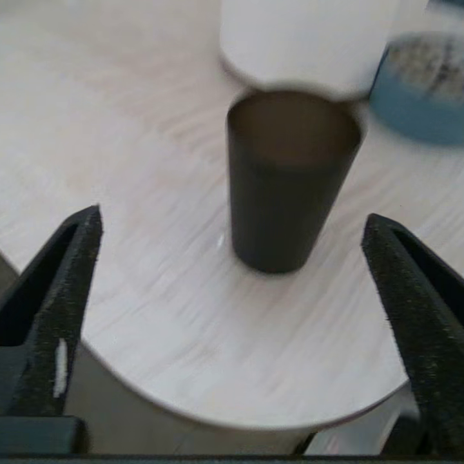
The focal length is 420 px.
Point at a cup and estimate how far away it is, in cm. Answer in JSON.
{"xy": [287, 177], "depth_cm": 22.2}
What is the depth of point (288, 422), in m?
0.24
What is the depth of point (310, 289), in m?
0.30
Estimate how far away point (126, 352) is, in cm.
26.9
